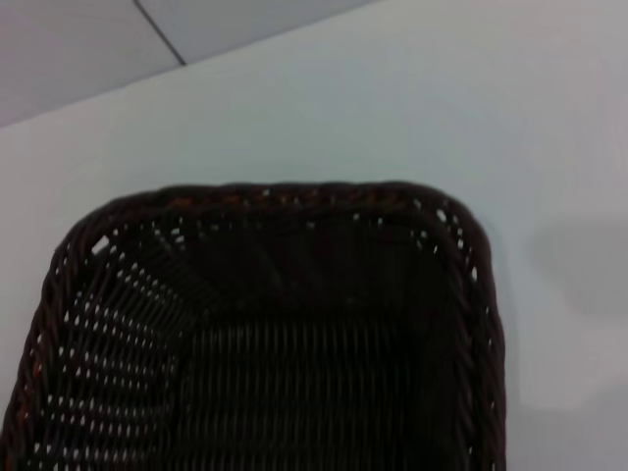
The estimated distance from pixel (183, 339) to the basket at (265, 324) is 53mm.
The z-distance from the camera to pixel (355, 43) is 432mm.
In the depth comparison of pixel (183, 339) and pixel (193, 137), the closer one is pixel (183, 339).
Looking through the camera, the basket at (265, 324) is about 358mm away.
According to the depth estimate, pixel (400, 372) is 325mm from the camera.
